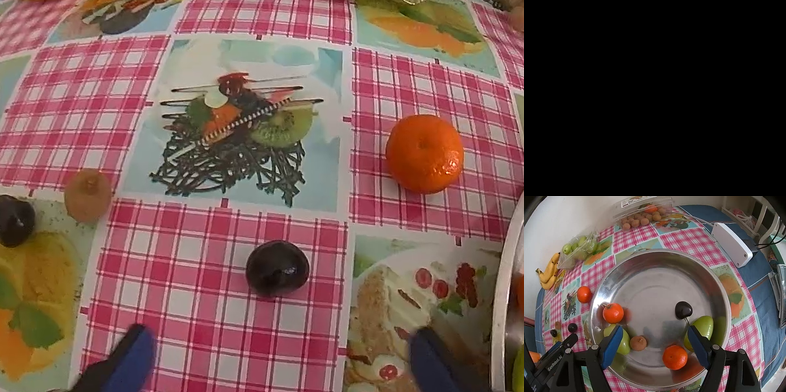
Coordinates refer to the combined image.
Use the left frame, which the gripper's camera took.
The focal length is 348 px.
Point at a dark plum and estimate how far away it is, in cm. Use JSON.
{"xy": [277, 268], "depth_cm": 14.0}
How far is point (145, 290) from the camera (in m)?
0.156
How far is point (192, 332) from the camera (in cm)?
15.1
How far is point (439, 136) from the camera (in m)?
0.145
